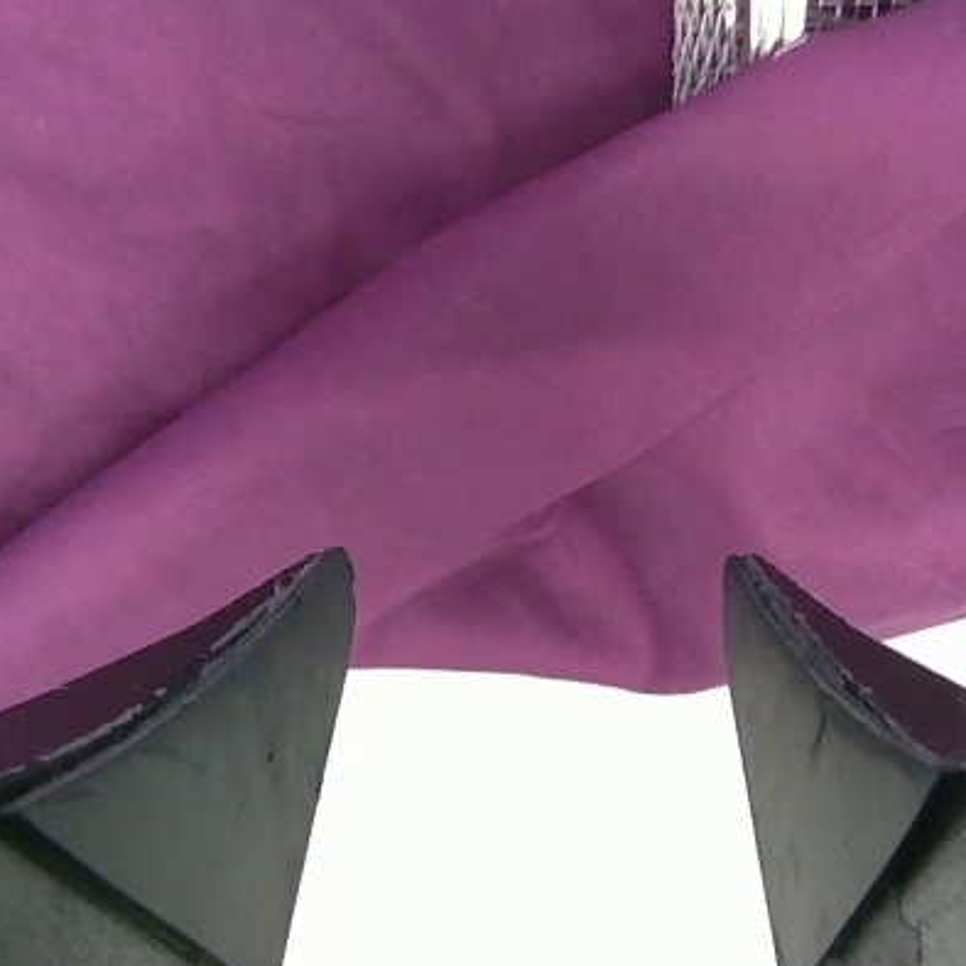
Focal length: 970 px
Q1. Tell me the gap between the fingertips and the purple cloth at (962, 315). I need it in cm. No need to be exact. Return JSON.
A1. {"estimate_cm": 18}

